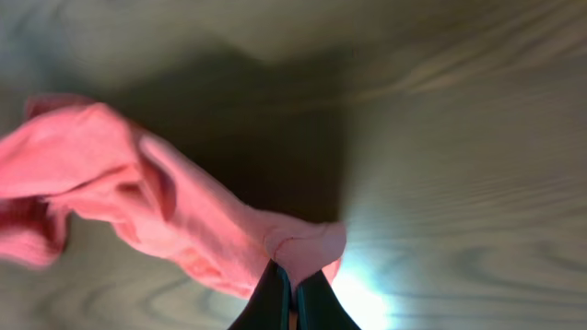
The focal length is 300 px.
Distance of the point at (x=583, y=103) from the lens?
A: 29.7 centimeters
B: 13.6 centimeters
C: 6.3 centimeters
D: 2.9 centimeters
-> A
Which is nearer to us in this shot, the point at (x=132, y=54) or the point at (x=555, y=268)?
A: the point at (x=555, y=268)
B: the point at (x=132, y=54)
-> A
Does the point at (x=497, y=81) or the point at (x=263, y=64) sit farther from the camera?
A: the point at (x=263, y=64)
B: the point at (x=497, y=81)
-> A
Is the point at (x=417, y=183) nearer than 66 centimeters to the camera or not?
A: No
B: Yes
-> B
Depth reading at the point at (x=416, y=279)?
A: 16.3 centimeters
B: 69.5 centimeters
C: 143.5 centimeters
D: 33.7 centimeters
-> D
